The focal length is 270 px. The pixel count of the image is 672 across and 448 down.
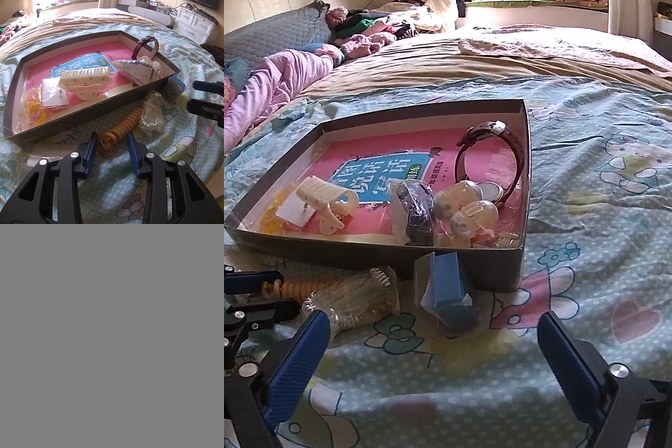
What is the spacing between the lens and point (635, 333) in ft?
0.390

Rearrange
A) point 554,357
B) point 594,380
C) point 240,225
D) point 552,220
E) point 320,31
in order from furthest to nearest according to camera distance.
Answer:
point 320,31
point 240,225
point 552,220
point 554,357
point 594,380

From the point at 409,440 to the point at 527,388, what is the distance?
63mm

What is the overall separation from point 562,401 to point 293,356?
4.48 inches

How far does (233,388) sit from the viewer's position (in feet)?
0.152

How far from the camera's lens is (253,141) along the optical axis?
55.9 cm

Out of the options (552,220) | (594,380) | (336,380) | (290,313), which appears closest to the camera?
(594,380)

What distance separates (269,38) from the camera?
1.178 metres

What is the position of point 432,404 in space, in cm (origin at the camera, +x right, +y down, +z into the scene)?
(-0.6, 8.2, 10.2)

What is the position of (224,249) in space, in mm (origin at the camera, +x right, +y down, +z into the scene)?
(-259, 26, 230)

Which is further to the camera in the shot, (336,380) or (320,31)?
(320,31)

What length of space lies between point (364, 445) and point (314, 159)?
37.0cm

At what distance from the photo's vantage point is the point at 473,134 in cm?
17.3

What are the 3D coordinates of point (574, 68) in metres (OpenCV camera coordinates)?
(0.288, -0.355, 0.482)

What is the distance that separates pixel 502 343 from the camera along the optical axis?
5.17 inches

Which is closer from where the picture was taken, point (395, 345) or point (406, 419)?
point (406, 419)

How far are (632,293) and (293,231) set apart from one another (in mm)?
294

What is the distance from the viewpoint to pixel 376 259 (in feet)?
0.548

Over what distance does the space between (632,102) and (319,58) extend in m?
1.315

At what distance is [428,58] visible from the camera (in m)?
0.781

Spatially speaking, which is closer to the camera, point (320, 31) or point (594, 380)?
point (594, 380)

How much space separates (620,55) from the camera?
574 millimetres

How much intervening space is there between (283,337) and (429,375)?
0.105 meters
